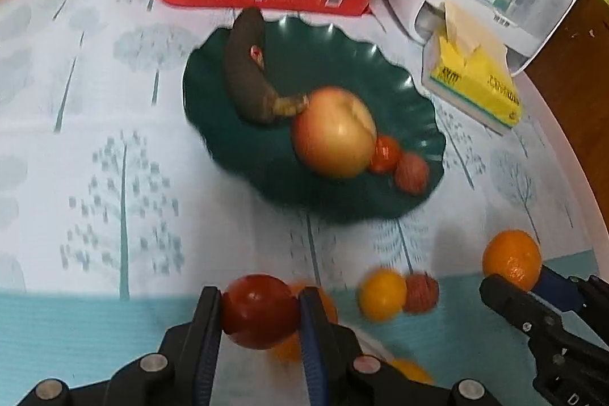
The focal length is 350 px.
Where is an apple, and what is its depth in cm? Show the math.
Location: (333, 134)
Edge pixels: (301, 112), (372, 156)
Span in the image = √((372 - 301)² + (156 - 112)²) = 84 px
Physical span ≈ 5.8 cm
Depth = focal length · physical span / span in the image = 350 · 5.8 / 84 = 24.2 cm
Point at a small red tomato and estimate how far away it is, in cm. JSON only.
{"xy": [260, 311], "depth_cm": 10.8}
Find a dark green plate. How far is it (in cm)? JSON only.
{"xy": [305, 57], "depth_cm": 33.5}
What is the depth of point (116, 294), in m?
0.202
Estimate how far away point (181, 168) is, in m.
0.253
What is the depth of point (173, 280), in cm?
21.4
